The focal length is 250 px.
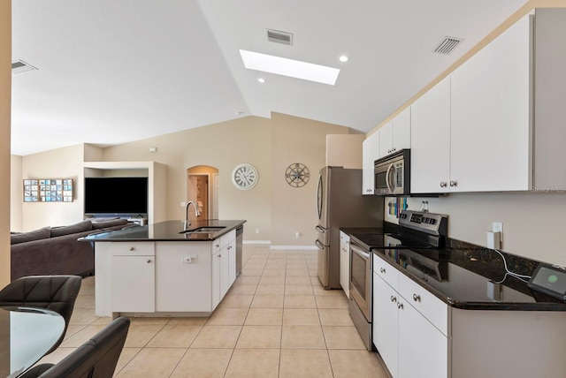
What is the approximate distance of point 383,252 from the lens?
1.88 meters

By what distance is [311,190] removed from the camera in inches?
236

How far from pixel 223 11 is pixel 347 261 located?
3.31m

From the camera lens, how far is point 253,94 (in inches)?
211

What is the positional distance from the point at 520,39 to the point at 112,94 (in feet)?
18.3

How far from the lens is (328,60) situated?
3.32 meters

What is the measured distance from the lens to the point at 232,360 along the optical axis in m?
1.97

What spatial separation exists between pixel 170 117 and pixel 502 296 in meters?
6.65

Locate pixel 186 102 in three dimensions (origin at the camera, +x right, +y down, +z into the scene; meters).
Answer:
(-2.12, -1.89, 5.45)

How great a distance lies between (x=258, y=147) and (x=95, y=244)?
4.91 m

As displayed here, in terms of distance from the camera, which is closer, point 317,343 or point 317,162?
point 317,343

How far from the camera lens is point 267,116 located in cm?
672

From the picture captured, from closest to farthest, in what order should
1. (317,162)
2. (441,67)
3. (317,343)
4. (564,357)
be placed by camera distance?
(564,357), (317,343), (441,67), (317,162)

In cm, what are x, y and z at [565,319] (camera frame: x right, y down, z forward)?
(114, 53, 101)

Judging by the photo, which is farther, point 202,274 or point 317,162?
point 317,162

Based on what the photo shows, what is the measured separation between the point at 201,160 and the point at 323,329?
5.89 m

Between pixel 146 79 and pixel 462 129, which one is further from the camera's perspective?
pixel 146 79

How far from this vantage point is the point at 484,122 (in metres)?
1.26

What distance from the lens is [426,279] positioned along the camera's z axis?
1269mm

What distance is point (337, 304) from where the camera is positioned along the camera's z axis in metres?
2.99

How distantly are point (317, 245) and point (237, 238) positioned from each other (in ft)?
4.05

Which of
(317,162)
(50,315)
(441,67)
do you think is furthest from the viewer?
(317,162)

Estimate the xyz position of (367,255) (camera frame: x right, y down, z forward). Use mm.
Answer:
(692, 547, 2035)
